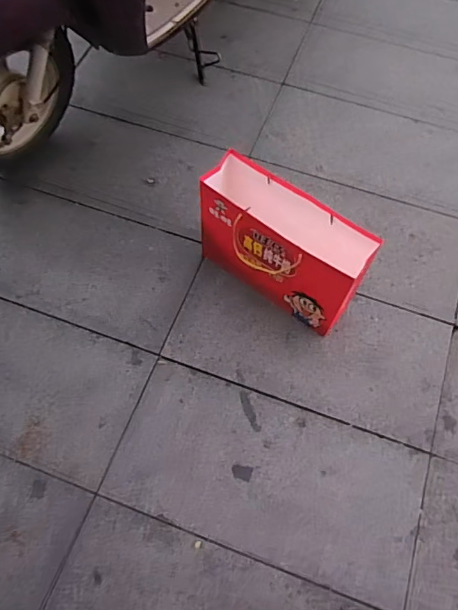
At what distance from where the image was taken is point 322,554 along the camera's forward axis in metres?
0.870

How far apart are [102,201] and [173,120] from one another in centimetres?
31.7

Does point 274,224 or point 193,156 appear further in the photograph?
point 193,156

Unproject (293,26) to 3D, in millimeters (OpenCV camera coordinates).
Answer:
(196, -840, 1461)

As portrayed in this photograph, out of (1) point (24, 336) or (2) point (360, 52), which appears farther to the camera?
(2) point (360, 52)

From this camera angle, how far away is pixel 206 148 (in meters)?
1.264

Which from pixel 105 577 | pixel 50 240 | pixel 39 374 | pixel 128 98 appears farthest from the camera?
pixel 128 98

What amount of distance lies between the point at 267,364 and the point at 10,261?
0.614 meters

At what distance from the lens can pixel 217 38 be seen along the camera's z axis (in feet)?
4.632

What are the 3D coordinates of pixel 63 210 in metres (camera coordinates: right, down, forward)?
(-0.399, -0.227, 1.166)

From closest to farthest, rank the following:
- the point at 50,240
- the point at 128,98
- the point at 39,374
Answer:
the point at 39,374, the point at 50,240, the point at 128,98

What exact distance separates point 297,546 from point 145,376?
43.7cm

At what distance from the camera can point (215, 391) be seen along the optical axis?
1.010 m

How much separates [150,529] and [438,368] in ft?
2.198

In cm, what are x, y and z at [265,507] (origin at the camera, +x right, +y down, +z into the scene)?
(6.9, 37.8, 90.4)

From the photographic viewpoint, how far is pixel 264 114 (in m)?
1.323

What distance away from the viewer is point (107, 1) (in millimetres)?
935

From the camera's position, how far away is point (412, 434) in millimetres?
981

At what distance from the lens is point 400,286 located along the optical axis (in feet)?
3.677

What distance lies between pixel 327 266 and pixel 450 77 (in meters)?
0.938

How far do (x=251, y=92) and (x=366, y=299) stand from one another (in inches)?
26.86

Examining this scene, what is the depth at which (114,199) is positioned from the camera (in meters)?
1.188

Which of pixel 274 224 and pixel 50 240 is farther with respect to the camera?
pixel 50 240
